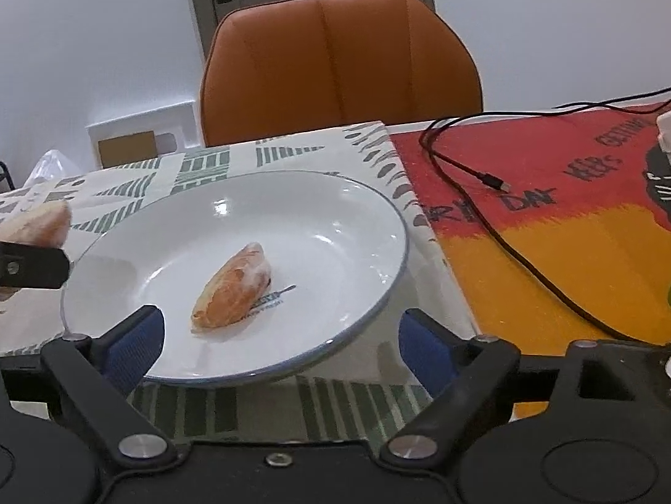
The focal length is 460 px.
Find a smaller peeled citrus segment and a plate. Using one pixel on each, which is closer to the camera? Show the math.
Smaller peeled citrus segment: pixel (232, 287), depth ≈ 25.8 cm
Plate: pixel (328, 222), depth ≈ 30.6 cm
Compare the depths: 25.8 < 30.6
Closer: smaller peeled citrus segment
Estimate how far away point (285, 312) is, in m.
0.258
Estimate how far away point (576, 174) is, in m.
0.353
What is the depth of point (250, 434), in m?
0.192
